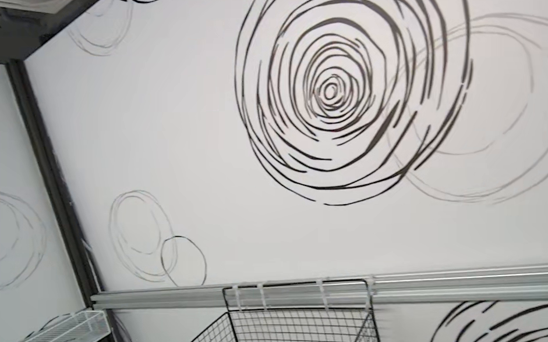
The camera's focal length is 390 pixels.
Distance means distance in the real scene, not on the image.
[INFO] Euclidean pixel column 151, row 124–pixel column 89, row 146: 19.6 centimetres
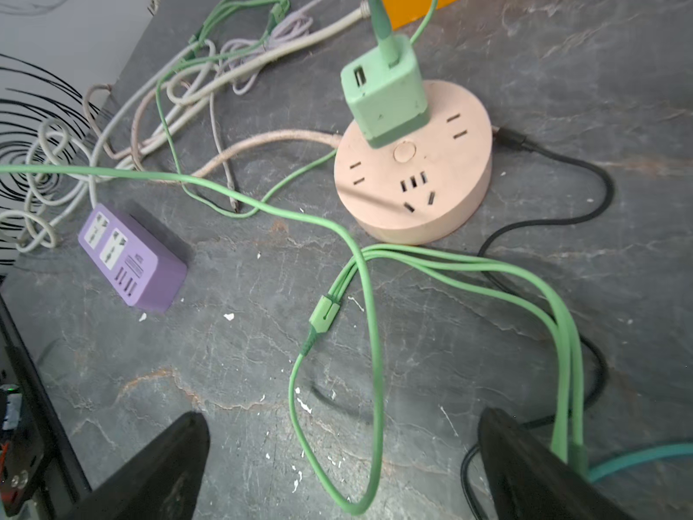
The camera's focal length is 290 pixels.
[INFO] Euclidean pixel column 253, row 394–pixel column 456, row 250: 17.4 centimetres
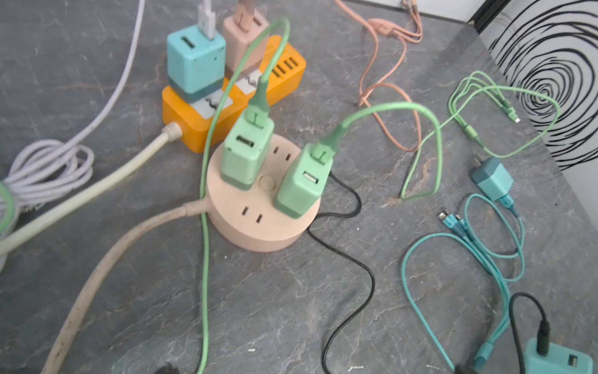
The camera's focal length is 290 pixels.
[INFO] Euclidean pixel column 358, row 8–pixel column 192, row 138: 37.7 centimetres
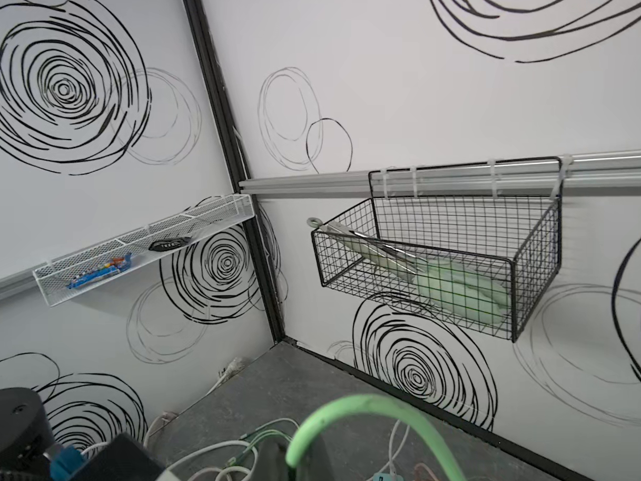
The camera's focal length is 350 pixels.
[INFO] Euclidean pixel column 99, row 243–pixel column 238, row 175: 35.8 centimetres
